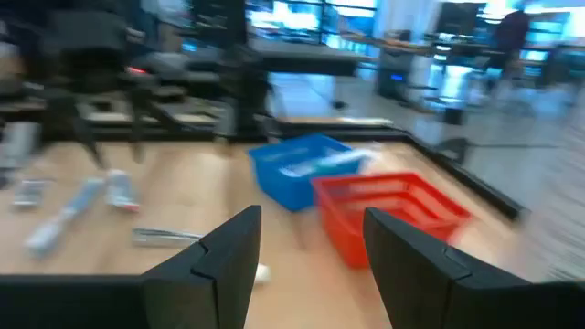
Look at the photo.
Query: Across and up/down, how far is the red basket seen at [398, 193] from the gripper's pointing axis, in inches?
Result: Right: 5.5 inches and down: 4.9 inches
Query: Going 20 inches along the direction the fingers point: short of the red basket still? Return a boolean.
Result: False
